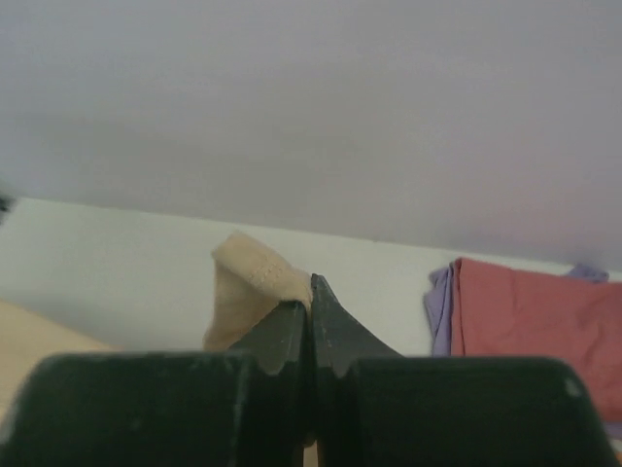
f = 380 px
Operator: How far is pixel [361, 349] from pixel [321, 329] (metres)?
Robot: Estimated: 0.015 metres.
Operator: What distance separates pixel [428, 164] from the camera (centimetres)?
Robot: Pixel [428, 164] sits about 47.2 centimetres away.
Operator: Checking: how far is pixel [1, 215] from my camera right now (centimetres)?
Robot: Close to 70.4 centimetres.
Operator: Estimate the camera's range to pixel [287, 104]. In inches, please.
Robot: Roughly 16.9 inches.
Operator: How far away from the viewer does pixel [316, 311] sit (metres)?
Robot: 0.105 metres from the camera.
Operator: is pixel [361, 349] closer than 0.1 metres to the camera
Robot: Yes
